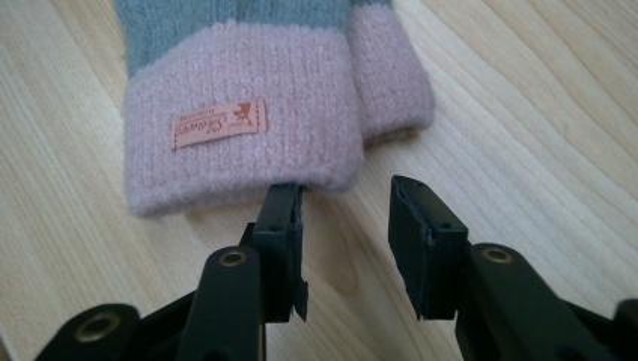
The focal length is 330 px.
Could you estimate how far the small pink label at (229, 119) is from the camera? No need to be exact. The distance from the camera to the small pink label at (229, 119) is 10 centimetres.
